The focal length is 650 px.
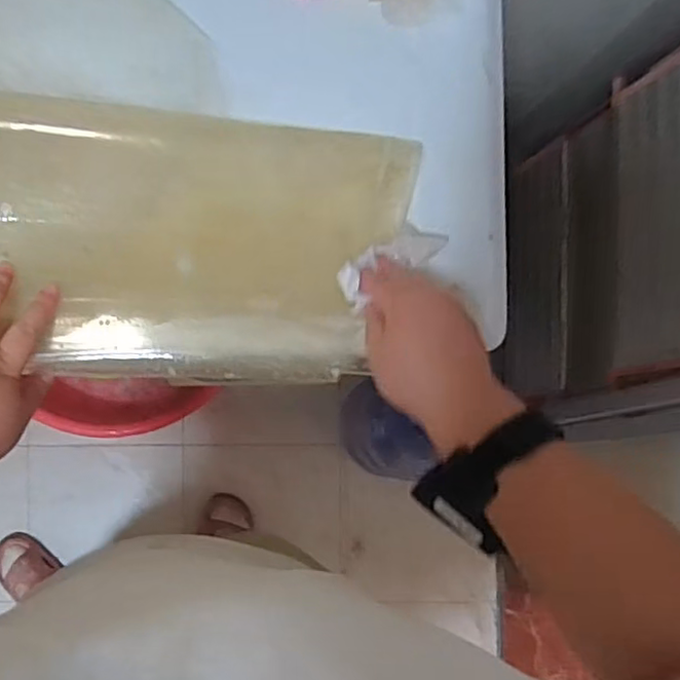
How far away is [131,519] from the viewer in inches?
45.94

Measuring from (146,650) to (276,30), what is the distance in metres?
0.52

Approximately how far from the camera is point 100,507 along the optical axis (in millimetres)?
1151

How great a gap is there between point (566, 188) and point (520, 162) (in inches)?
3.80

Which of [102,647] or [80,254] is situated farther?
[80,254]

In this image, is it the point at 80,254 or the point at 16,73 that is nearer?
the point at 80,254

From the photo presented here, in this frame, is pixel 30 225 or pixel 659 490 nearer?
pixel 30 225

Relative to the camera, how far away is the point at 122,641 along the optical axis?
0.696ft

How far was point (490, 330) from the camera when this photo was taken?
553 mm

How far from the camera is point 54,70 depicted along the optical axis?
2.059ft

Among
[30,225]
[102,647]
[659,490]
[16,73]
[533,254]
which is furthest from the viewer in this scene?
[533,254]

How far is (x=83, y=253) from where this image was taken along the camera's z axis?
1.612 ft

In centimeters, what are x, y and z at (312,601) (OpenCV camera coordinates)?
(-1.3, 11.0, 26.1)

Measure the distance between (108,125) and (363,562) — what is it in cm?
95.8

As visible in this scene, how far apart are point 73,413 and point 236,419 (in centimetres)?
31.5

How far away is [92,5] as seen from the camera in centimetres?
59.6

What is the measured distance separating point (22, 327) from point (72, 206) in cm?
10.6

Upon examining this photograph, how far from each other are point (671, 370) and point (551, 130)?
0.40 meters

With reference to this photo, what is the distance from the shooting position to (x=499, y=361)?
1145mm

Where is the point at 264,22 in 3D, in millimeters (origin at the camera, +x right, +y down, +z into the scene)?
(-72, -253, 589)

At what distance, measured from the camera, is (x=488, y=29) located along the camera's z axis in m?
0.57

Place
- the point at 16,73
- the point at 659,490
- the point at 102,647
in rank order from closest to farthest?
the point at 102,647
the point at 16,73
the point at 659,490

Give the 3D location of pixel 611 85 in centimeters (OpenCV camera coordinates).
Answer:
(29.4, -27.7, 89.8)
